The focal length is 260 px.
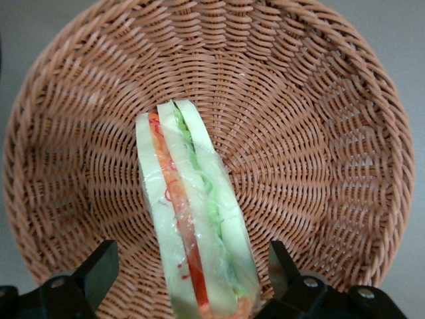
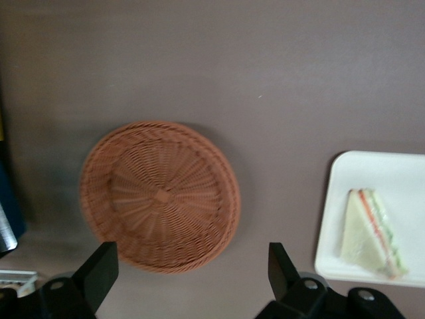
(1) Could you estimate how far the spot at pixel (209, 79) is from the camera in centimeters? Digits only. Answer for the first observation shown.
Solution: 21.7
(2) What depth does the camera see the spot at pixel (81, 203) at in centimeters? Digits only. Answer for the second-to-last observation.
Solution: 22.5
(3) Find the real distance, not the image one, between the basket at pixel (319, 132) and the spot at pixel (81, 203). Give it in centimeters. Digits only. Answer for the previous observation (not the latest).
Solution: 21.5
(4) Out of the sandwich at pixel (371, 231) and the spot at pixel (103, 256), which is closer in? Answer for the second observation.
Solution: spot at pixel (103, 256)
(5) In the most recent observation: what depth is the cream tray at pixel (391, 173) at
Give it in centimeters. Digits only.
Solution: 46.6
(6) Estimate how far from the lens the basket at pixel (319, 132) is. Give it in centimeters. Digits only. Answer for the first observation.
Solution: 22.0
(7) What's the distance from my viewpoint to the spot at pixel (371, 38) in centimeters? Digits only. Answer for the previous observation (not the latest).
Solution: 22.7
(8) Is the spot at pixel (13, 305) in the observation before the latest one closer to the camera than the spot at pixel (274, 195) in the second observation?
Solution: Yep
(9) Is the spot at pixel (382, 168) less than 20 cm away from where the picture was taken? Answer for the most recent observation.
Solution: Nope
